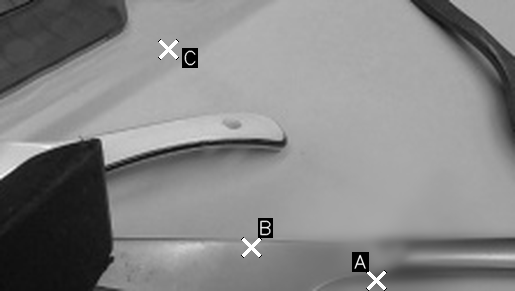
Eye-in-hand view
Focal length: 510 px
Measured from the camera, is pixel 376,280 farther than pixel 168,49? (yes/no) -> no
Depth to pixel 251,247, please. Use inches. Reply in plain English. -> Roughly 6.1 inches from the viewpoint.
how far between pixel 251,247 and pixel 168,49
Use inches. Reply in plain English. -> Straight line: 4.0 inches.
